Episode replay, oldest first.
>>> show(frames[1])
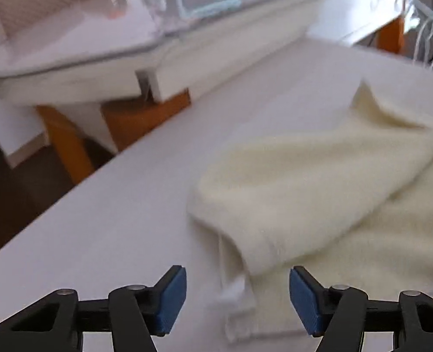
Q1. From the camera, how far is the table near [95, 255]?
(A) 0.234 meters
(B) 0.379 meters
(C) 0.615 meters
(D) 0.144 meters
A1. (A)

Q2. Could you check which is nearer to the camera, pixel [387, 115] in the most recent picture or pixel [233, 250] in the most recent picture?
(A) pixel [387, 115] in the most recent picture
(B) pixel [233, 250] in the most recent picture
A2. (B)

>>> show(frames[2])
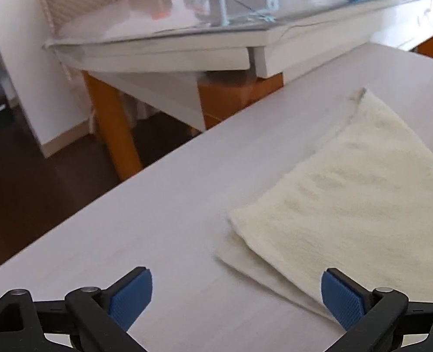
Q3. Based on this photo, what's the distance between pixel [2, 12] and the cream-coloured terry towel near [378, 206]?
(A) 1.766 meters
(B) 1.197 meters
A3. (A)

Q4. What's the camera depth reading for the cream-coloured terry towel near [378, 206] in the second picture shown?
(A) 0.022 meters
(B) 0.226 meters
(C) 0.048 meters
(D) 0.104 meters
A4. (B)

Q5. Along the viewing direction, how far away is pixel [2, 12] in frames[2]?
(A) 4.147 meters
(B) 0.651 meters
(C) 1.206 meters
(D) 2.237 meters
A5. (C)

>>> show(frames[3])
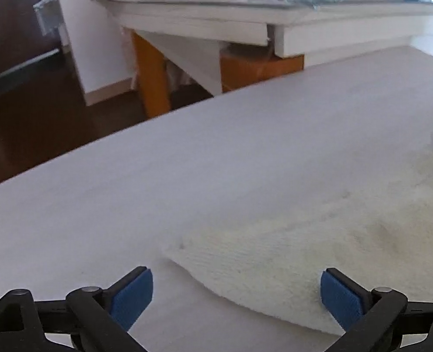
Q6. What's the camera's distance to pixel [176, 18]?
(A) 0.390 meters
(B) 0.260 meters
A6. (A)

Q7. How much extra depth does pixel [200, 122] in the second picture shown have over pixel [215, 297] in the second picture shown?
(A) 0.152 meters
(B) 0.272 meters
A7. (B)

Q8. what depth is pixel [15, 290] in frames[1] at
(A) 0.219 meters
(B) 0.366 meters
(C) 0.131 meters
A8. (A)

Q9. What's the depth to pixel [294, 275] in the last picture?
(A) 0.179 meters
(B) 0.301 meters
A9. (A)

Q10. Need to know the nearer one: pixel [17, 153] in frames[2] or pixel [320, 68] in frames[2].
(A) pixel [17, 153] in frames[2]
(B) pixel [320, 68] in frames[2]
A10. (B)

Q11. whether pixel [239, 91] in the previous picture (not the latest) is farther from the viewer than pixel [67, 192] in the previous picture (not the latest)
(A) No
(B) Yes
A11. (A)

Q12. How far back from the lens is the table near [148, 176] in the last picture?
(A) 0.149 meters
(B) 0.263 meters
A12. (B)

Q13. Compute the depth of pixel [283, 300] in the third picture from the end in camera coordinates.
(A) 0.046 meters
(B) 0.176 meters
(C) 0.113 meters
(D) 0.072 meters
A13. (B)

